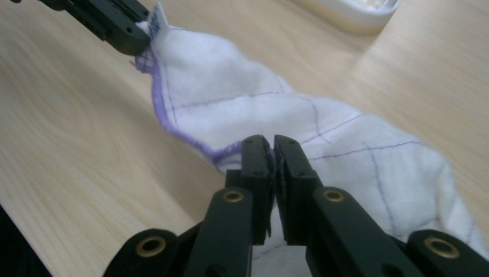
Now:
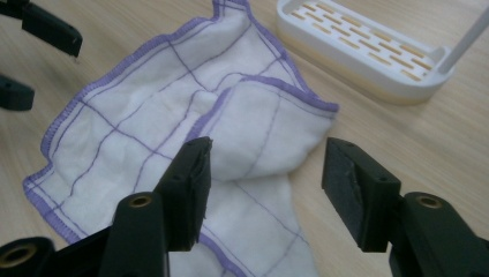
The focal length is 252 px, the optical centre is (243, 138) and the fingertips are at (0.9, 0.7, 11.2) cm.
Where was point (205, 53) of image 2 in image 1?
out of view
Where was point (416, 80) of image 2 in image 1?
[374, 6]
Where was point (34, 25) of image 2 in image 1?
out of view
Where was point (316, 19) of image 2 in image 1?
out of view
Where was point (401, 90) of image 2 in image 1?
[361, 17]
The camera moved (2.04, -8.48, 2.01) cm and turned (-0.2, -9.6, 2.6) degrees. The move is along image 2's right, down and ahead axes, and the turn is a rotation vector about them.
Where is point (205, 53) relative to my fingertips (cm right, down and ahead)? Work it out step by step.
Same point in image 1: out of view, so can't triangulate
Estimated depth ≈ 25.7 cm
Right of the camera = (x − centre x) × depth ÷ focal length = (205 − 243) × 25.7 ÷ 252 = -3.9 cm
Down from the camera = (y − centre y) × depth ÷ focal length = (53 − 138) × 25.7 ÷ 252 = -8.7 cm
From the fingertips = (right, down, depth) − fingertips = (-3.9, -8.7, 25.7) − (0.9, 0.7, 11.2) = (-4.8, -9.4, 14.5) cm
Between the fingers? no
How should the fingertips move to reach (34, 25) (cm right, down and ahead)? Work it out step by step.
Same point in image 1: out of view, so can't triangulate
Estimated depth ≈ 19.5 cm
Right of the camera ≈ -16.4 cm
Down from the camera ≈ -8.8 cm
From the fingertips = (right, down, depth) − fingertips = (-16.4, -8.8, 19.5) − (0.9, 0.7, 11.2) = (-17.3, -9.5, 8.3) cm
Between the fingers? no
